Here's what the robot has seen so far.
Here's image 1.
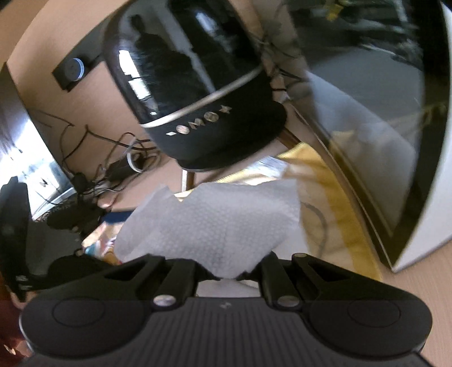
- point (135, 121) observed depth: 47.3 cm
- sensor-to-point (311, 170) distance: 26.4 cm
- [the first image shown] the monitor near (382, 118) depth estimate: 11.0 cm
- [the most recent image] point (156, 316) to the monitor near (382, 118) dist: 16.4 cm
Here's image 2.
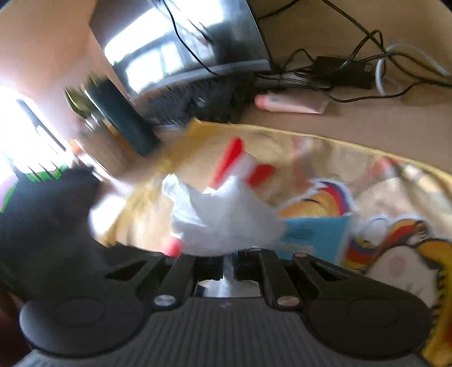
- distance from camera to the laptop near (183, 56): 36.3 cm
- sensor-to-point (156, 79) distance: 50.1 cm
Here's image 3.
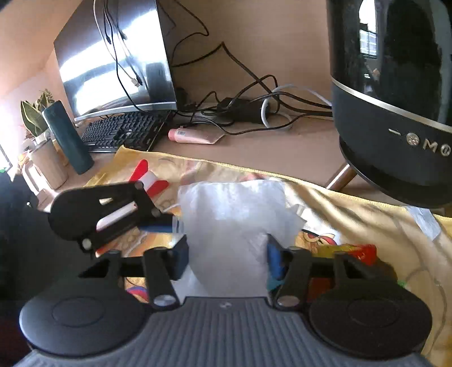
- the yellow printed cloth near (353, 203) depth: 22.4 cm
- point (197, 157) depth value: 38.3 cm
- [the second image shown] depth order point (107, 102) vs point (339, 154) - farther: Point (107, 102)
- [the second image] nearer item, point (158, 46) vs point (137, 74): Point (158, 46)
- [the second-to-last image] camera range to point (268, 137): 29.9 cm
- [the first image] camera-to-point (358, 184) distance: 18.3 cm
